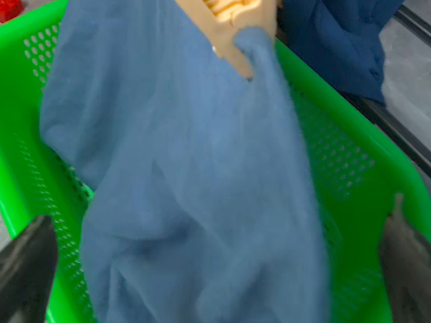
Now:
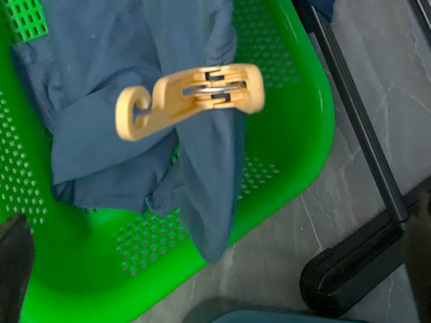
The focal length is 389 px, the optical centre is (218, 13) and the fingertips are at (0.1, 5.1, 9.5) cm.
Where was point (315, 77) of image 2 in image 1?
[395, 161]
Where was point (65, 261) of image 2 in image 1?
out of view
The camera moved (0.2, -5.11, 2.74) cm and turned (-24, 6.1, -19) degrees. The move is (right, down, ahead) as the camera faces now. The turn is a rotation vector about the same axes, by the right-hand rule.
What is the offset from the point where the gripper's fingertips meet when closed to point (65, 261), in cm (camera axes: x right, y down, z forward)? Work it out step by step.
Match in image 1: out of view, so can't triangulate
Estimated depth ≈ 26.7 cm
Right of the camera ≈ -10.6 cm
Down from the camera ≈ 15.9 cm
Offset = (right, down, depth) − fingertips = (-10.6, 15.9, 26.7) − (0.1, 5.1, 9.5) = (-10.7, 10.8, 17.2) cm
Would closing now pinch that exact spot? no
